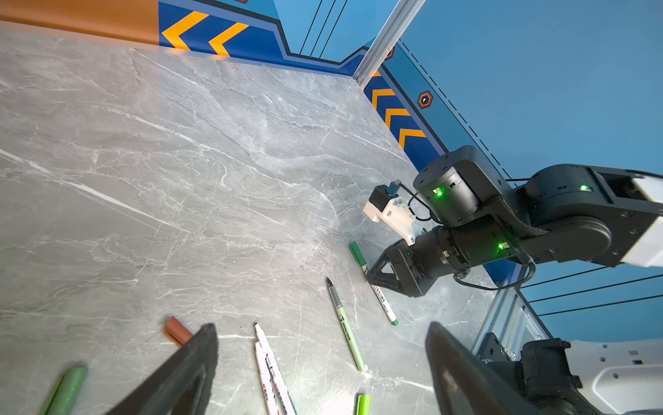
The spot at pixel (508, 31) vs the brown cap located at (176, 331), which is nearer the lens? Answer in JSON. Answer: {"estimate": "brown cap located at (176, 331)"}
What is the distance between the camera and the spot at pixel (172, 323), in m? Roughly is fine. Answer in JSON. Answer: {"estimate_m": 0.24}
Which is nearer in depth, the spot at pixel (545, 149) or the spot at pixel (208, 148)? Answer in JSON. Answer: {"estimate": "spot at pixel (208, 148)"}
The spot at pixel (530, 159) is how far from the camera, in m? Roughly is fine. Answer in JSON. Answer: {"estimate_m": 0.55}
